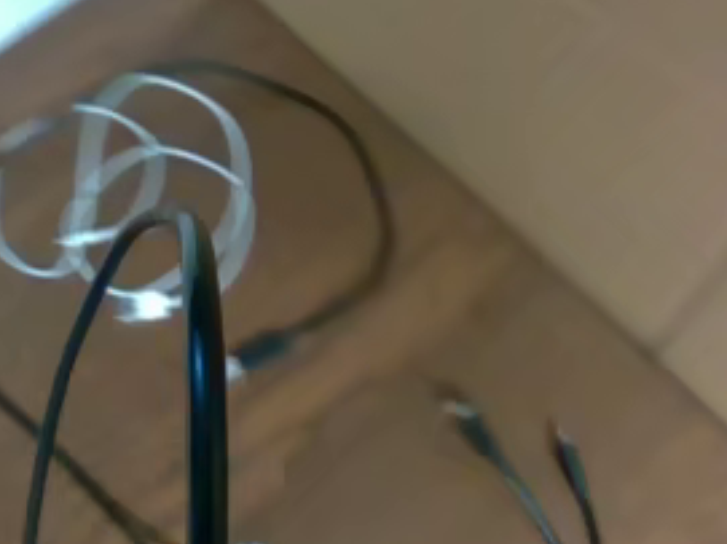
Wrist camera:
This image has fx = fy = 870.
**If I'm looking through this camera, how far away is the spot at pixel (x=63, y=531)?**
approximately 418 millimeters

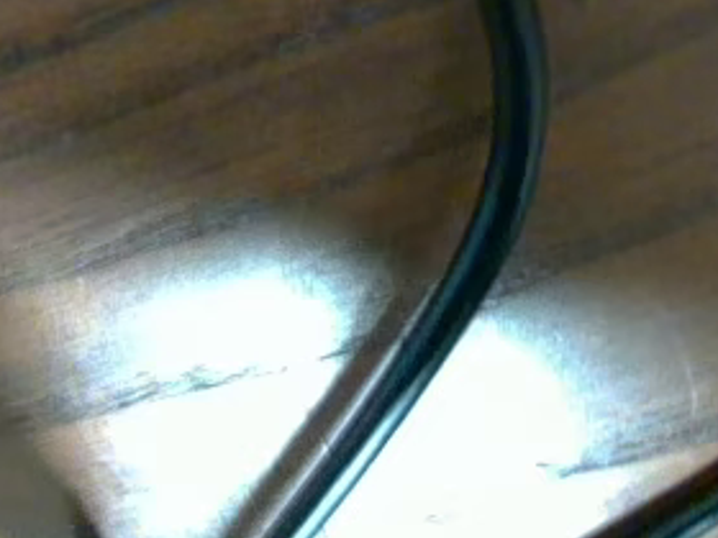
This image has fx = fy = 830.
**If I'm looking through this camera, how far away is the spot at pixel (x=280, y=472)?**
approximately 90 millimeters

